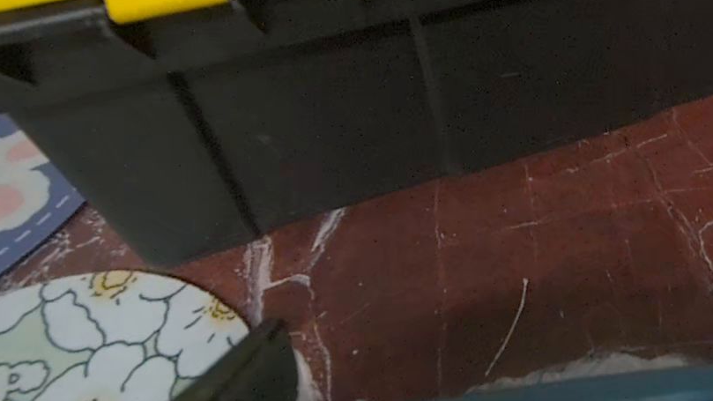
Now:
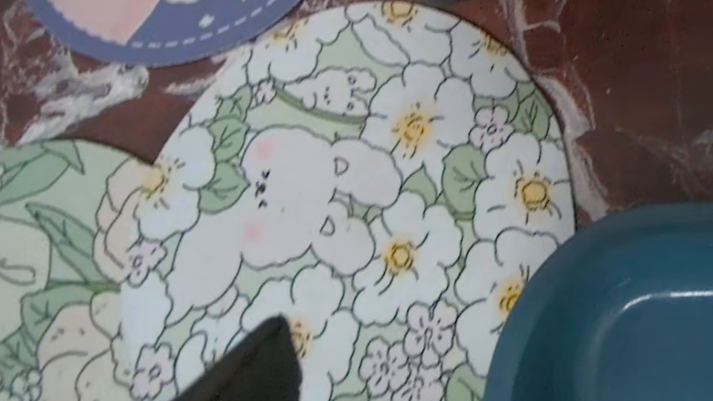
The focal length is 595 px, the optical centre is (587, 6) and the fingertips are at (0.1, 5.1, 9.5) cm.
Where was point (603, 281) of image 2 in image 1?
out of view
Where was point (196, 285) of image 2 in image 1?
out of view
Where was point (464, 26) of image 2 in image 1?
[190, 291]
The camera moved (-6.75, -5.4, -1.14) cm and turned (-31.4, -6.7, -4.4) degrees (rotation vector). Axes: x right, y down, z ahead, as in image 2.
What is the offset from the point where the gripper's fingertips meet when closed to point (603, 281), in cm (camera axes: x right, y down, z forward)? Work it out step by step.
Same point in image 1: out of view, so can't triangulate
Estimated depth ≈ 21.8 cm
Right of the camera ≈ 0.6 cm
Down from the camera ≈ 9.4 cm
From the fingertips = (right, down, depth) - fingertips = (0.6, 9.4, 21.8) - (0.1, 5.1, 9.5) = (0.5, 4.3, 12.3) cm
Is that point where the fingertips would close? no
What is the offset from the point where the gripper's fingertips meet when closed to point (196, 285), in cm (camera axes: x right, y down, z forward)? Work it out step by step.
Same point in image 1: out of view, so can't triangulate
Estimated depth ≈ 23.5 cm
Right of the camera ≈ -15.5 cm
Down from the camera ≈ 10.3 cm
From the fingertips = (right, down, depth) - fingertips = (-15.5, 10.3, 23.5) - (0.1, 5.1, 9.5) = (-15.6, 5.2, 14.0) cm
Is that point where the fingertips would close? no
